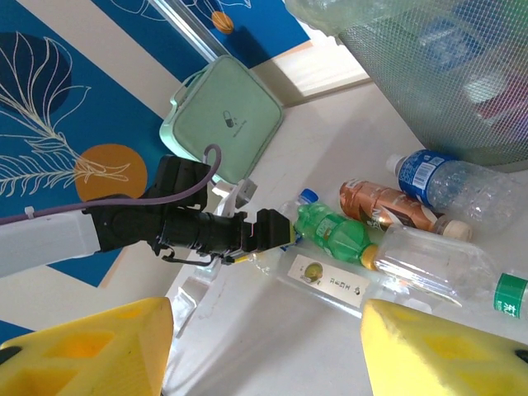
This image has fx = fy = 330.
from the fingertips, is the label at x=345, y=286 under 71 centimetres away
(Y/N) Y
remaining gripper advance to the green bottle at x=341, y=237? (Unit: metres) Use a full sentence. In the gripper's forward direction, the gap from the tips to the green bottle at x=341, y=237 measures 0.276 metres.
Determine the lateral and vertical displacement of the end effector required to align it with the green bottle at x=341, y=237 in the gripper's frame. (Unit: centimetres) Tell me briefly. You'd move 9.6 centimetres to the right and 15.6 centimetres down.
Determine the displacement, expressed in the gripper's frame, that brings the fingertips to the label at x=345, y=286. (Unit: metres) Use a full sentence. Go 0.091 metres to the right, 0.184 metres down and 0.216 metres forward.
